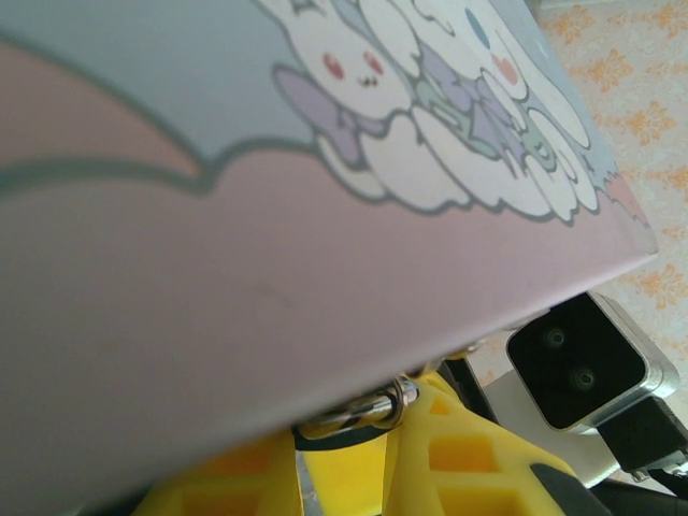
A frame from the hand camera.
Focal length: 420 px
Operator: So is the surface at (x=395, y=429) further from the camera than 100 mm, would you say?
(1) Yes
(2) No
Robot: (2)
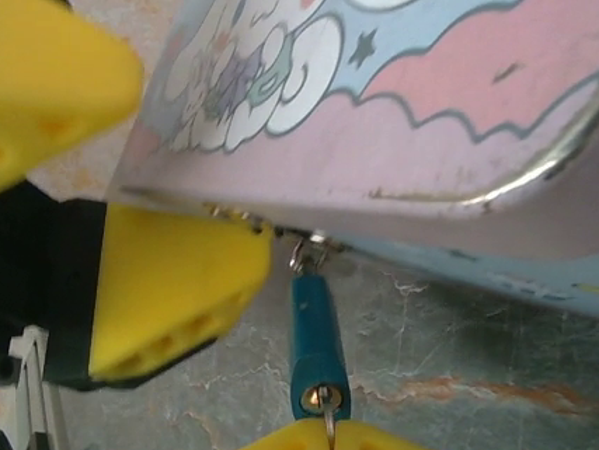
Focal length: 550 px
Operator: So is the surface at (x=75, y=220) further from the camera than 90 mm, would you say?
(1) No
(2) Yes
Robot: (2)
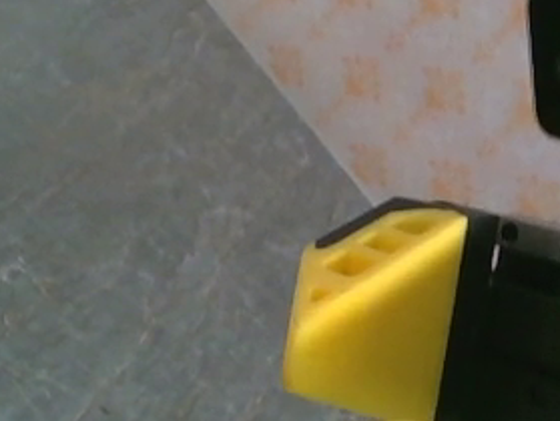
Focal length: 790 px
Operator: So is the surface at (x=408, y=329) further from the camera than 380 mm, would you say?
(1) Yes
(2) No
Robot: (2)
